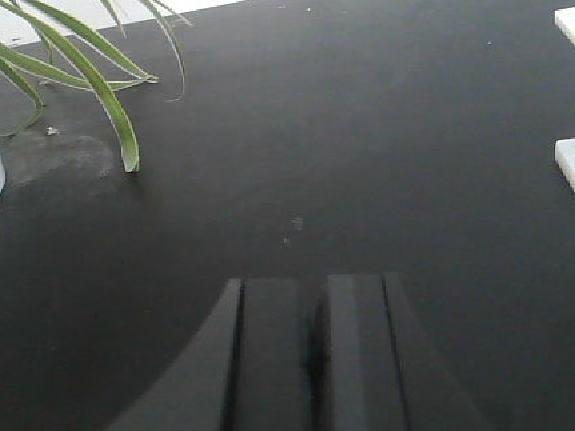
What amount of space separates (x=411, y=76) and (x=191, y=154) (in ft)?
0.632

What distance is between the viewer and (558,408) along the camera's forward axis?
0.266 metres

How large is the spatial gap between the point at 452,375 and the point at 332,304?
0.668ft

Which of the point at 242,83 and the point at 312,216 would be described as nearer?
the point at 312,216

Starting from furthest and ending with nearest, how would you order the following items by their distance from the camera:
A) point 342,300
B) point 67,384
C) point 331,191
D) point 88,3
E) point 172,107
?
point 88,3
point 172,107
point 331,191
point 67,384
point 342,300

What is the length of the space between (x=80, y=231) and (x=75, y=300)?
0.230 ft

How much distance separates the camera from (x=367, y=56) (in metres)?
0.587

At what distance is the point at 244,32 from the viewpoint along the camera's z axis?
701 millimetres

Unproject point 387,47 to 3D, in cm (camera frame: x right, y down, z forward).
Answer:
(9.3, -15.6, 59.7)

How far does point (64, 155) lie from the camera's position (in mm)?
535

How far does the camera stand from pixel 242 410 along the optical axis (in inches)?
3.46

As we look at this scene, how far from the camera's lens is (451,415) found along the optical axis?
8.1 centimetres

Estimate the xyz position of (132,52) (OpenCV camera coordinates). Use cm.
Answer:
(-16.9, -17.8, 71.4)

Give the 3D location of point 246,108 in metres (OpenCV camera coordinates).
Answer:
(-0.034, -0.090, 0.546)

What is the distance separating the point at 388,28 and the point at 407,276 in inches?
14.33

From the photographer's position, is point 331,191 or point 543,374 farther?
point 331,191

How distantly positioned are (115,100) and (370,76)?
212 millimetres

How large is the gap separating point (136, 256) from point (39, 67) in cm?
27.6

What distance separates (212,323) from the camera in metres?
0.103

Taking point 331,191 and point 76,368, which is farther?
point 331,191

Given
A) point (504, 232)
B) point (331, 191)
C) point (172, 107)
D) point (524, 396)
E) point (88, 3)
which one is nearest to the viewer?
point (524, 396)

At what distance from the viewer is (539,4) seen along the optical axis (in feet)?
2.010

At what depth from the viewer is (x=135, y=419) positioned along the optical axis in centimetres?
8.1
